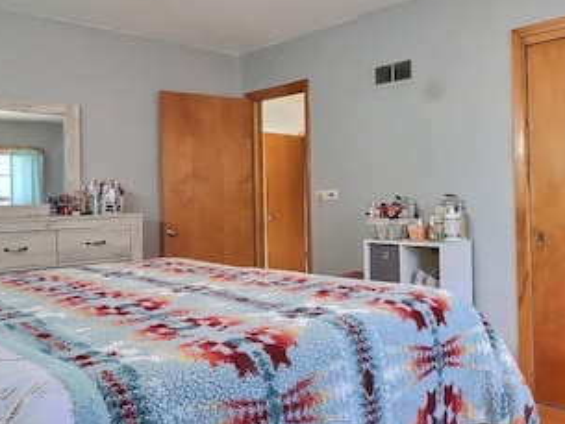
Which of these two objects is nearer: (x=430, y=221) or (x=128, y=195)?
(x=430, y=221)

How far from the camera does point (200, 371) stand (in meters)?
1.07

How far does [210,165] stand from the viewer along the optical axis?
4.74m

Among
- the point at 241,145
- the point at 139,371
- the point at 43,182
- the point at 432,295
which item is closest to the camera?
the point at 139,371

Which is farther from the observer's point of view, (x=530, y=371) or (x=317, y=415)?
(x=530, y=371)

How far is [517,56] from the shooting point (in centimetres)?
288

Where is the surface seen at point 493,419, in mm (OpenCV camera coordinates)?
(599, 588, 1494)

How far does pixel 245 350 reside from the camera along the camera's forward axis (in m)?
1.16

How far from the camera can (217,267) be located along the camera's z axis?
93.3 inches

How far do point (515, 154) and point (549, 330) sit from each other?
3.24 ft

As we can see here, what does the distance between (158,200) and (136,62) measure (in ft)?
3.50

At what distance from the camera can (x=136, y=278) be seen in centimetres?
221

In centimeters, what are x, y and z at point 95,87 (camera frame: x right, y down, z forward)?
(-130, -90, 431)

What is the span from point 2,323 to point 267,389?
776mm

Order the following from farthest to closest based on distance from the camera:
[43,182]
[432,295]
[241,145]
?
[241,145]
[43,182]
[432,295]

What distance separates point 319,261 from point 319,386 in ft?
10.4

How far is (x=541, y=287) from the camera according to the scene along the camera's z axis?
113 inches

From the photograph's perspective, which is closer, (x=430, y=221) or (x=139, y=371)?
(x=139, y=371)

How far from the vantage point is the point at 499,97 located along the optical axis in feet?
9.78

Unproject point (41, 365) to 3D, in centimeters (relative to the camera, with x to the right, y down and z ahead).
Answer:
(-40, 27, 107)

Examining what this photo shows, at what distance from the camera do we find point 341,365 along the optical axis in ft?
4.09

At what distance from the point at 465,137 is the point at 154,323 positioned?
234 cm

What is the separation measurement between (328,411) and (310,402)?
6cm
